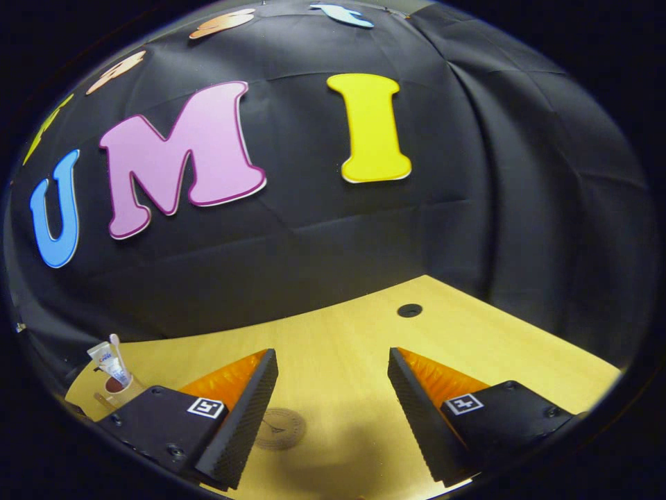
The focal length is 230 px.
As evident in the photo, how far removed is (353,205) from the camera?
0.451 meters

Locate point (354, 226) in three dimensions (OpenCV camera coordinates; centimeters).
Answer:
(4.7, -5.6, 46.7)

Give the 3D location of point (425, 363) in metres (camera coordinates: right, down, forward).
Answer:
(0.057, 0.077, 0.110)

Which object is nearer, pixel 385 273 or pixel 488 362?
pixel 488 362

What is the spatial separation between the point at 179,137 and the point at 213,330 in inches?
20.24

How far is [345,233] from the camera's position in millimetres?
467

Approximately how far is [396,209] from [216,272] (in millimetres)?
423

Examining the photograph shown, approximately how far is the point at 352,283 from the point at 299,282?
0.415ft

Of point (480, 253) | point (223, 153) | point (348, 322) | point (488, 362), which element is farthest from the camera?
point (480, 253)

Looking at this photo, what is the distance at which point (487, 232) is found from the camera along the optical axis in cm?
50.6

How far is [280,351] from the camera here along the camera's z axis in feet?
1.224

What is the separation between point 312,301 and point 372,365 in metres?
0.246

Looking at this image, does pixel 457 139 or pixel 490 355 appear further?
pixel 457 139

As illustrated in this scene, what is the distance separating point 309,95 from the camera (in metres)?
0.354

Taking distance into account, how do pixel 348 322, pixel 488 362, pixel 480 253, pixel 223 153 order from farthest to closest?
pixel 480 253 > pixel 348 322 > pixel 223 153 > pixel 488 362

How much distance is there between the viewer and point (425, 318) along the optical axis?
0.383 m

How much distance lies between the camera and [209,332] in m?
0.470

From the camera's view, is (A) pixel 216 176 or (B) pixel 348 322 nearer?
(A) pixel 216 176

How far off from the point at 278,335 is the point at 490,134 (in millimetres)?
808

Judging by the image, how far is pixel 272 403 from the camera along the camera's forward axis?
236mm

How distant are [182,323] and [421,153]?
754 mm

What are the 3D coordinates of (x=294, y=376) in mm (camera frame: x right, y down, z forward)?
(-59, 227, 297)

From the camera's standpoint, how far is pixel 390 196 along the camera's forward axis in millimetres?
467
